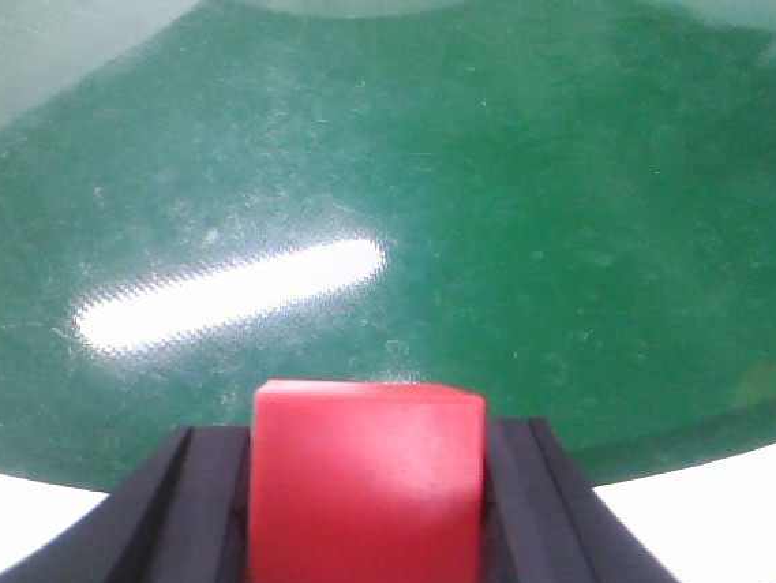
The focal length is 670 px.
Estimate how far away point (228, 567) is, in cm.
8.4
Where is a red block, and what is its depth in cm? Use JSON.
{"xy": [366, 488], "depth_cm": 9.8}
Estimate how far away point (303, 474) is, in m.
0.097
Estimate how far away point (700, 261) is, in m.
0.441
